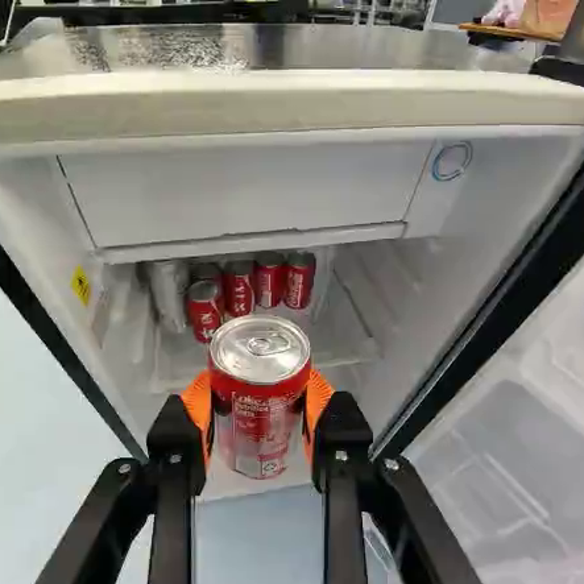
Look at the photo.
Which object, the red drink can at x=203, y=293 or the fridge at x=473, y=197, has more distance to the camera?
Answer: the red drink can
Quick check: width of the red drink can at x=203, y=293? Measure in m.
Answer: 0.051m
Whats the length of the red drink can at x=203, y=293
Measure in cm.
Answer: 9.9cm
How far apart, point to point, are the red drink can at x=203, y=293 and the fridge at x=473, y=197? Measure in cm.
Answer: 35.2cm
